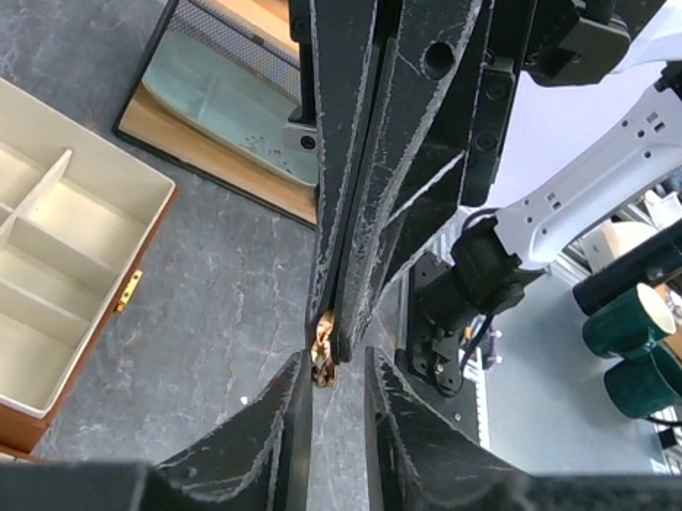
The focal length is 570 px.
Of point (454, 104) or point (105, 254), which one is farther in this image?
point (105, 254)

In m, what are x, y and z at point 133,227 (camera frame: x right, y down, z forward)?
(-0.176, -0.024, 0.489)

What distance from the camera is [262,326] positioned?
0.52 metres

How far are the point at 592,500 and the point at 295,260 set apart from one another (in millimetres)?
570

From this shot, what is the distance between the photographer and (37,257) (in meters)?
0.42

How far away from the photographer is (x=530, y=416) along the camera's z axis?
2.256 ft

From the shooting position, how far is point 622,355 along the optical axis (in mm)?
838

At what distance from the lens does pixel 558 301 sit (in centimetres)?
91.0

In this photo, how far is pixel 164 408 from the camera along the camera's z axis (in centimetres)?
41.8

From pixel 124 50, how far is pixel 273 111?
0.561 feet

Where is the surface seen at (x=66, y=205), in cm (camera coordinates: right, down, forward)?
(-22.2, -4.0, 46.4)

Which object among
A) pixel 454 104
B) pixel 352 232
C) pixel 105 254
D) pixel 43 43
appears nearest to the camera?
pixel 352 232

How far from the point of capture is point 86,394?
39.1cm

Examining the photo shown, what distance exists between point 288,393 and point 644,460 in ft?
2.82

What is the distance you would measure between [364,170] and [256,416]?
0.08m

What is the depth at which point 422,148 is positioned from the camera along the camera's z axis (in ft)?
0.61

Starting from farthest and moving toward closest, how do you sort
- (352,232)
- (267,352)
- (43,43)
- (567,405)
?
1. (567,405)
2. (43,43)
3. (267,352)
4. (352,232)

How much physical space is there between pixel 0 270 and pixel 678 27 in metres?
0.46

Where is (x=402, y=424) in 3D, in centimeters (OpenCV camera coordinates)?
(1.0, 2.7, 9.1)

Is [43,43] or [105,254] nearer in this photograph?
[105,254]

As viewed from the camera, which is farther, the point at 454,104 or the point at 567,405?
the point at 567,405

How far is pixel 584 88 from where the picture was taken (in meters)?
0.75

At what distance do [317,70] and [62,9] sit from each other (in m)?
0.57
